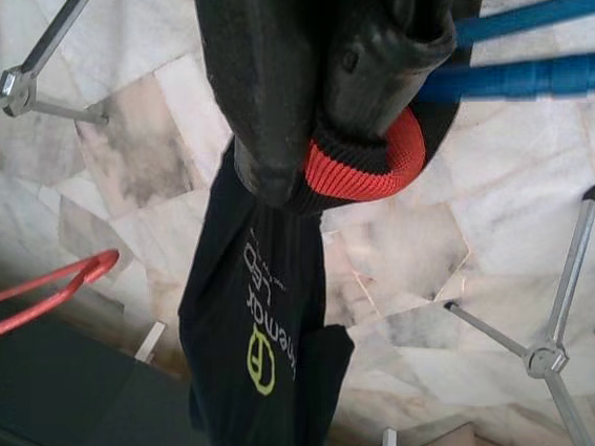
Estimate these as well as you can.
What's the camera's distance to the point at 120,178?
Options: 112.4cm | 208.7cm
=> 112.4cm
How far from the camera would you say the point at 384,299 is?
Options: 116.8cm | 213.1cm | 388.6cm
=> 116.8cm
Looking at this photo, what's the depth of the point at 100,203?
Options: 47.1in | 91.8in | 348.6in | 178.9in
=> 47.1in
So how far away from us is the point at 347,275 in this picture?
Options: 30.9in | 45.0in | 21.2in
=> 45.0in
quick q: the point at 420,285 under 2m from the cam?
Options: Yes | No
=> Yes
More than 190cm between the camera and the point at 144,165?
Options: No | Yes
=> No
